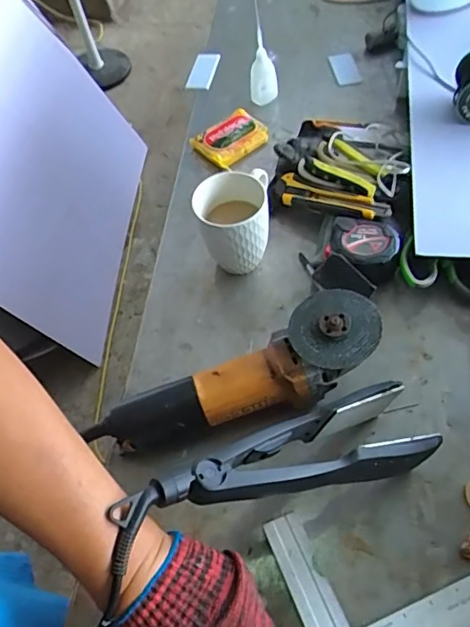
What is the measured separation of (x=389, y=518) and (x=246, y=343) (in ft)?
0.80

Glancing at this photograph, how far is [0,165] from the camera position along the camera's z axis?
1846 mm

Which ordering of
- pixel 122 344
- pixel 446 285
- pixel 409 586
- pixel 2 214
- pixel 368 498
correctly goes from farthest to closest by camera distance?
pixel 2 214 > pixel 122 344 > pixel 446 285 > pixel 368 498 > pixel 409 586

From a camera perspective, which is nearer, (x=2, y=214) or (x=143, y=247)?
(x=143, y=247)

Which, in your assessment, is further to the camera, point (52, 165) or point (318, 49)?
point (52, 165)

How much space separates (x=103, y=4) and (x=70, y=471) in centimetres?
238.2

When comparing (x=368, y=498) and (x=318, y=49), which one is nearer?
(x=368, y=498)

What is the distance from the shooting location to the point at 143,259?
171.2 centimetres

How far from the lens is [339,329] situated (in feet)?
1.65

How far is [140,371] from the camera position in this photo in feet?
2.02

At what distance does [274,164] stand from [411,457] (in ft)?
1.50

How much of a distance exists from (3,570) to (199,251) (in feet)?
1.48

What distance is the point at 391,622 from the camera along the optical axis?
0.43 meters

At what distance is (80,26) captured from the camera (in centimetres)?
209.8

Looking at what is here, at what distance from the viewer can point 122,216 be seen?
1.81 m

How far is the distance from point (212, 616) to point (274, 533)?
148 millimetres

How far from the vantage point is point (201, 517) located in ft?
1.68

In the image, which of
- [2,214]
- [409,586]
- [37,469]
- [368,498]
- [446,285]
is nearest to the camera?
[37,469]

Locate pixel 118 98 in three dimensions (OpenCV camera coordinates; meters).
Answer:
(-0.445, -0.825, 2.108)

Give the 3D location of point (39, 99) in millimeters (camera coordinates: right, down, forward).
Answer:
(-603, -661, 1707)

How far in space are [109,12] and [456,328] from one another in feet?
7.37

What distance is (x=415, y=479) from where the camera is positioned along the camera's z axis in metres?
0.51

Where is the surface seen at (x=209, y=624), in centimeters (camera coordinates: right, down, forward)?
(-1.7, 20.2, 34.2)
